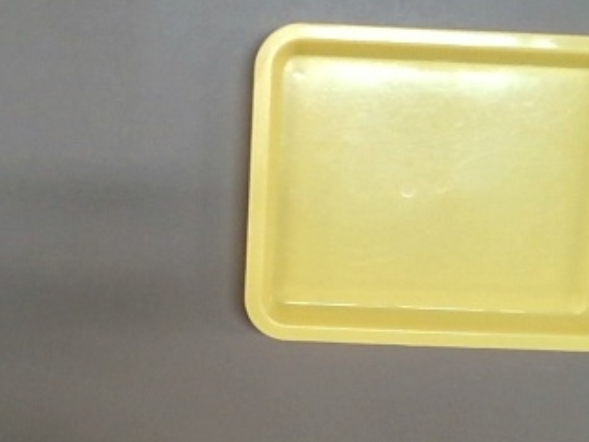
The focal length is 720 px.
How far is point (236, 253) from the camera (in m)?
0.62
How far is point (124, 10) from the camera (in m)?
0.59
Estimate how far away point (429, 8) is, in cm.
58.3
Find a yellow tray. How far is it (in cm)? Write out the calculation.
Position in the image: (455, 192)
Endpoints: (447, 346), (461, 29)
Span in pixels = sqrt((461 - 447)**2 + (346 - 29)**2) = 317 px
True span ~ 26.3 cm
Depth = focal length * true span / span in pixels = 720 * 26.3 / 317 = 59.7 cm
